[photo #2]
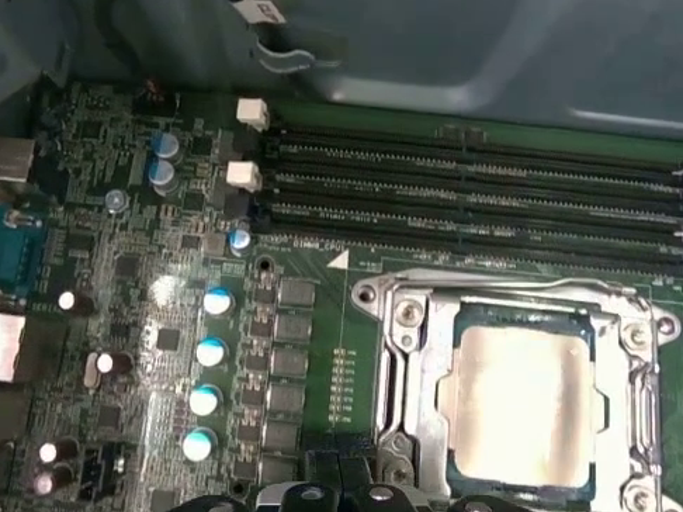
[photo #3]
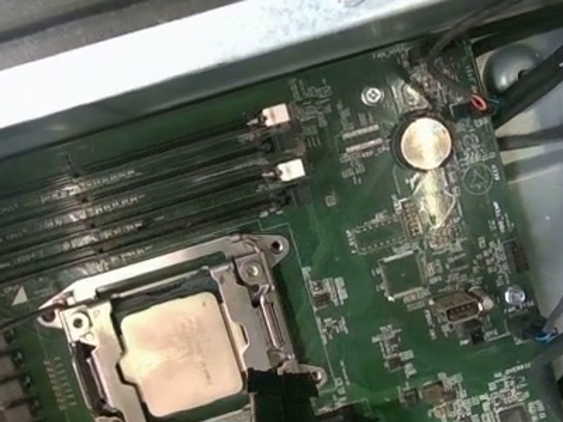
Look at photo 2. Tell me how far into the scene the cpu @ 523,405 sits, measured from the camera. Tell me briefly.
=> Close to 6.5 inches.
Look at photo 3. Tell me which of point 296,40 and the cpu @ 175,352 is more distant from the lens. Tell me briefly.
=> The cpu @ 175,352, I'd say.
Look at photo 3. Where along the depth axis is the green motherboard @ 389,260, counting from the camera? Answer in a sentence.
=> The green motherboard @ 389,260 sits about 9.1 inches away.
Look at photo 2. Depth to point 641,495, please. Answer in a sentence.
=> The depth is 6.6 inches.
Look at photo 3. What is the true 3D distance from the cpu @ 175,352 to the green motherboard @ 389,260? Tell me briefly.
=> About 3.7 inches, straight-line.
